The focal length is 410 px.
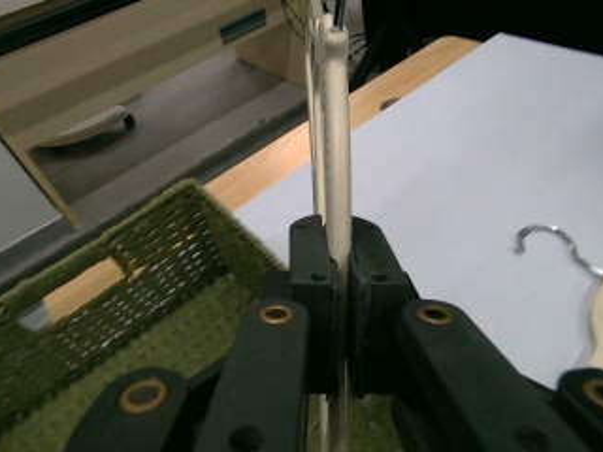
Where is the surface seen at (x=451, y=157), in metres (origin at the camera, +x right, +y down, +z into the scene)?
(0.184, -0.085, 0.508)

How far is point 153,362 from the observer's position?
0.364m

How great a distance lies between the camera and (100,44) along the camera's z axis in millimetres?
1247

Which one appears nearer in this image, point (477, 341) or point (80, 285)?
point (477, 341)

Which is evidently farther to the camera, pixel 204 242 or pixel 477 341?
pixel 204 242

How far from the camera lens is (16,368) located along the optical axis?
12.66 inches

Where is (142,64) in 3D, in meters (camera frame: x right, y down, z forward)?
(-0.540, -0.546, 1.363)

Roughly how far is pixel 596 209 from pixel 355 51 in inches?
70.30

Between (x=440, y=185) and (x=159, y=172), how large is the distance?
1.349 meters

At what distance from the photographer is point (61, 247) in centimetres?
138.7

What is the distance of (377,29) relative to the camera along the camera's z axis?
1.550m

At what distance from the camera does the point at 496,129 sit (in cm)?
53.3

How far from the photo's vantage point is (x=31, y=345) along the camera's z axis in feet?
1.050

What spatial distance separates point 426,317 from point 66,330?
1.148ft

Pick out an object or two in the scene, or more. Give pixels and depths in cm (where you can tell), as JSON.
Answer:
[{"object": "hanger", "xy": [336, 142]}, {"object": "basket", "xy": [172, 217], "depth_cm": 35.4}]

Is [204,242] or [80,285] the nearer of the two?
[204,242]

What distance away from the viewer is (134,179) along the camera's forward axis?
159.2 cm

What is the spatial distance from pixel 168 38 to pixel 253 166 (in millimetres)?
1044
